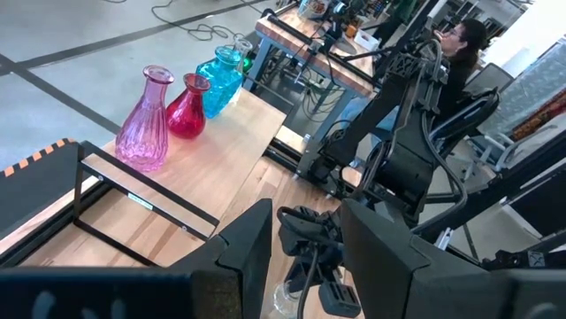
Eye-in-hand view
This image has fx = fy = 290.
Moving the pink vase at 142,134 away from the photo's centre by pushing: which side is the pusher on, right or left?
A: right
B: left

A: right

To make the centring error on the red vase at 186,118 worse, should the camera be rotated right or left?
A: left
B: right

B: right

